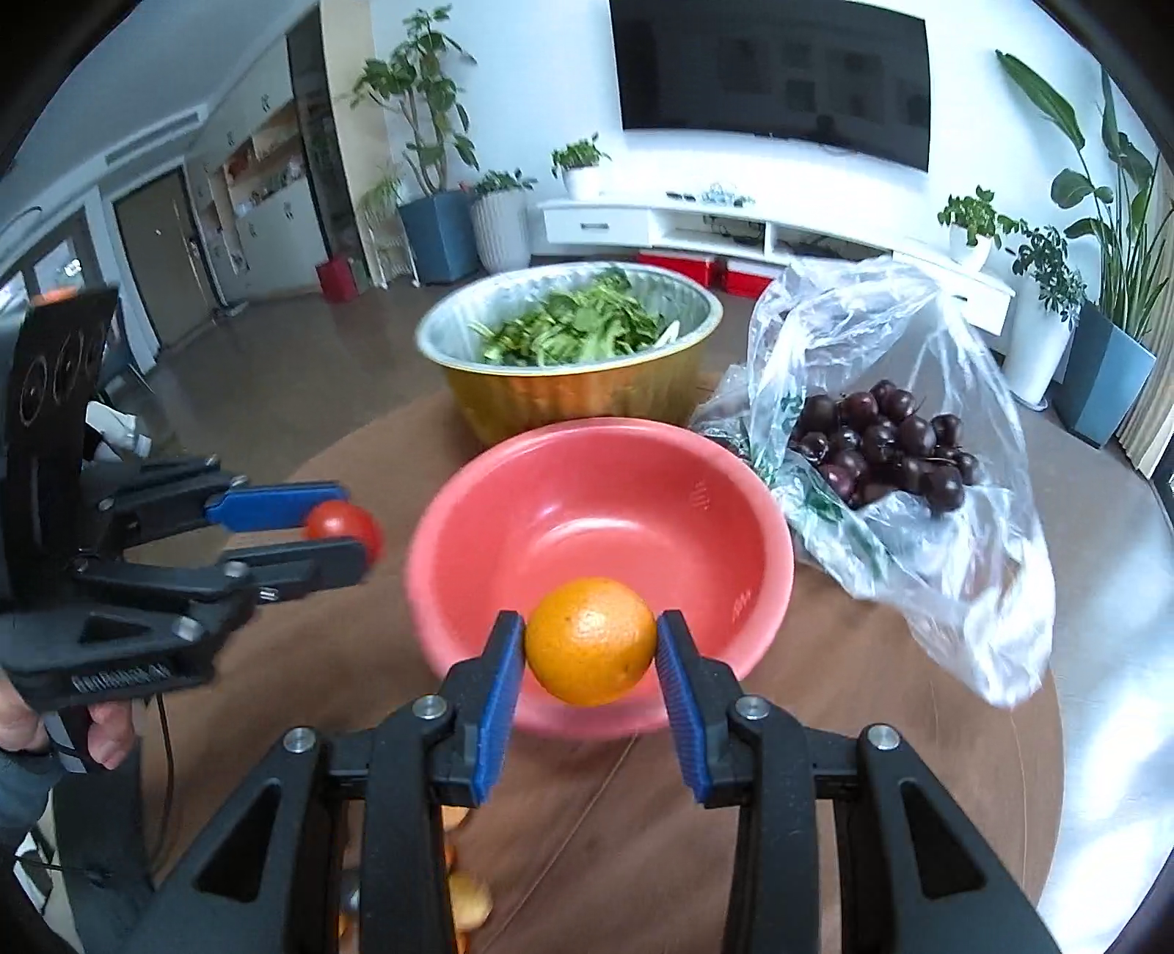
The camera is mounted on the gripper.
Which direction, right or left, is a sideways-moving arm going if it passes over the red tomato seen at [336, 518] before the orange seen at [588, 634]?
(A) right
(B) left
Answer:
(A) right
Poking the red tomato seen at [336, 518] so it drifts toward the orange seen at [588, 634]: right or left side, as the camera sees it?
(A) left
(B) right
Answer:
(A) left
